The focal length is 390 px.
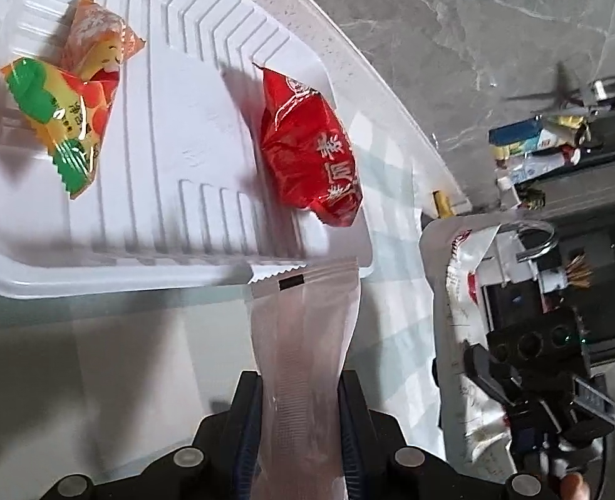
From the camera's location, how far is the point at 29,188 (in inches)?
4.22

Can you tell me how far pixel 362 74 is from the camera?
366 mm

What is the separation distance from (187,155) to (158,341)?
9.5cm

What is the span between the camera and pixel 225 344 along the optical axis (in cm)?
17.1

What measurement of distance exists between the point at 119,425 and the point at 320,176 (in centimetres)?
16.7

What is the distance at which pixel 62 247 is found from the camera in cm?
11.5

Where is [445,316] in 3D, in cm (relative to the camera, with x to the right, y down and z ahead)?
(6.9, 3.2, 18.3)

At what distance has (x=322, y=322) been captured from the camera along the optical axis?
12.0cm

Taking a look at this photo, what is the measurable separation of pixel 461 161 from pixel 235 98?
2.107 ft

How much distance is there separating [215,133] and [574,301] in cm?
208.9

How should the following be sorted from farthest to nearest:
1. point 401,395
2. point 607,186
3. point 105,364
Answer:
point 607,186 > point 401,395 > point 105,364

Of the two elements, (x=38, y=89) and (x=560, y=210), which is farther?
(x=560, y=210)

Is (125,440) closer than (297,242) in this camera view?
Yes

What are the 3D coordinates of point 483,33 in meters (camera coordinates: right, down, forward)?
(0.184, -0.232, 0.331)

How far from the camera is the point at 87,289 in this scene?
0.312 ft

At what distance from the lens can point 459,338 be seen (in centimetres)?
17.8

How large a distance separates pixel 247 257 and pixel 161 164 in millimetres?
67

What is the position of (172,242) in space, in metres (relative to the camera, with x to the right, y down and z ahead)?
(-0.059, -0.004, 0.162)

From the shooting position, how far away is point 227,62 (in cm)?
24.0

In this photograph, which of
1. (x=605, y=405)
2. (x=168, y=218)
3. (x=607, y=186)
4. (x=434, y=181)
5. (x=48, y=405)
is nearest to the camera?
(x=48, y=405)

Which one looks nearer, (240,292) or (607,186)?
(240,292)

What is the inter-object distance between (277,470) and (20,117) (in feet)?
0.48

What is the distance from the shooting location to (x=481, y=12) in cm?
29.7
